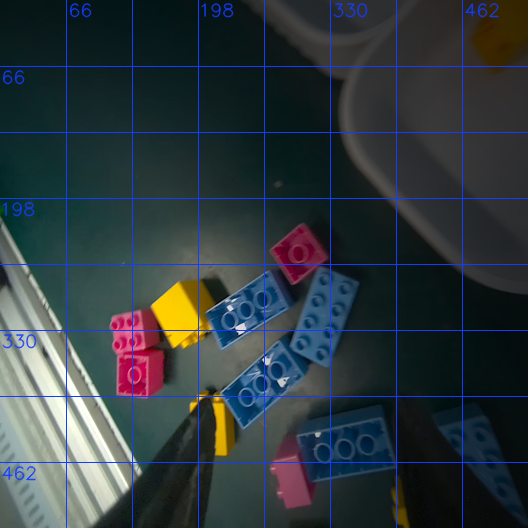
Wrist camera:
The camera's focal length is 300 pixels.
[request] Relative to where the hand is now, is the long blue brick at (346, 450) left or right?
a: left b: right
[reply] b
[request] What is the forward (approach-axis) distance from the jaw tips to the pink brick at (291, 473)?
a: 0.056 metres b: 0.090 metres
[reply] a
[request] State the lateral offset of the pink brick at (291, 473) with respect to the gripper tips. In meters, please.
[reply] left 0.003 metres
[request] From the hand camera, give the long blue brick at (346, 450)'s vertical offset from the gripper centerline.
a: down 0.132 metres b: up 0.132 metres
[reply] a
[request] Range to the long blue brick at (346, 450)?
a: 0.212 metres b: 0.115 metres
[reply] a
